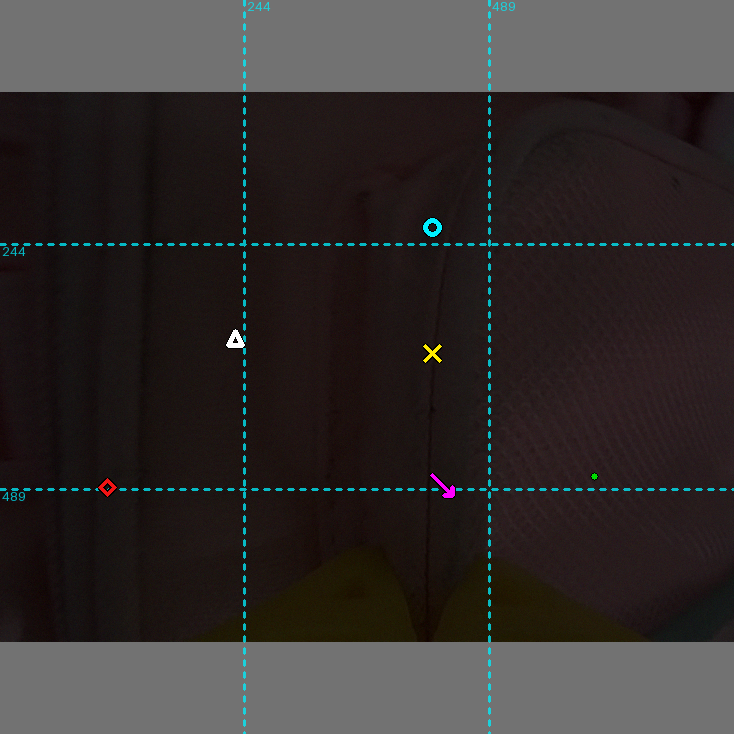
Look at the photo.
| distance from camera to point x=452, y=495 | 0.086 m |
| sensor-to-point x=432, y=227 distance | 0.091 m |
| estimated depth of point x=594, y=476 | 0.105 m |
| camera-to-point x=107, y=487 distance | 0.090 m |
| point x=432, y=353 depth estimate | 0.087 m |
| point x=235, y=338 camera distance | 0.102 m |
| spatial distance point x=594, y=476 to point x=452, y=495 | 0.031 m |
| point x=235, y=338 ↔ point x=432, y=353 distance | 0.030 m |
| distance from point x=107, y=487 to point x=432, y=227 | 0.051 m |
